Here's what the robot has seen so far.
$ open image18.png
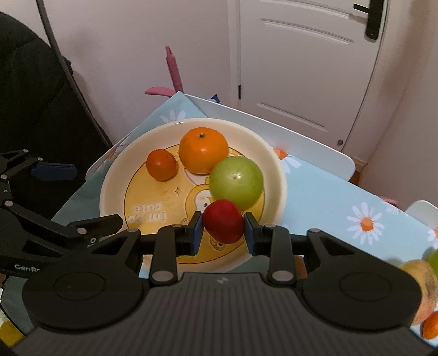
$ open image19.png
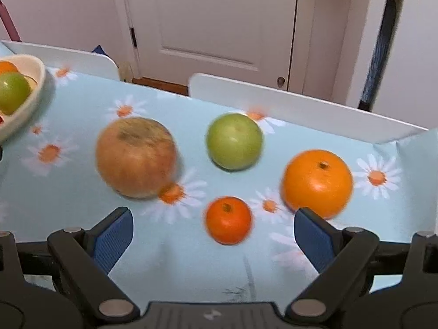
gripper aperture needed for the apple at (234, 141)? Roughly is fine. 2 inches
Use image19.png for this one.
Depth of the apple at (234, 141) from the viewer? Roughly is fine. 11 inches
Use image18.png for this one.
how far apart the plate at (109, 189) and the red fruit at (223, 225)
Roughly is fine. 6 inches
